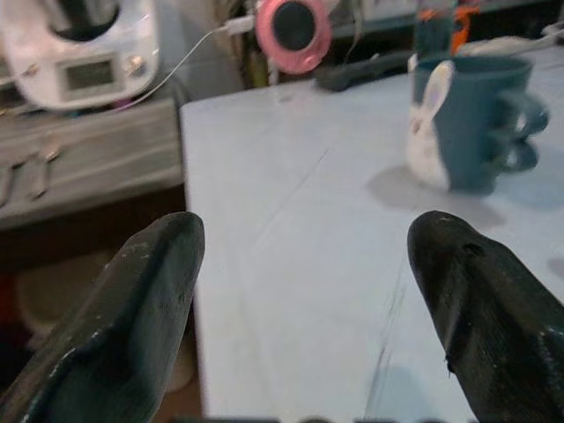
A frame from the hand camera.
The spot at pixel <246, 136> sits 487 millimetres from the camera.
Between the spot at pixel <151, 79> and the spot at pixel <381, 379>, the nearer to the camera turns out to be the spot at pixel <381, 379>.
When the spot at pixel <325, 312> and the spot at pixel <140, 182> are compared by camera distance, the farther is the spot at pixel <140, 182>.
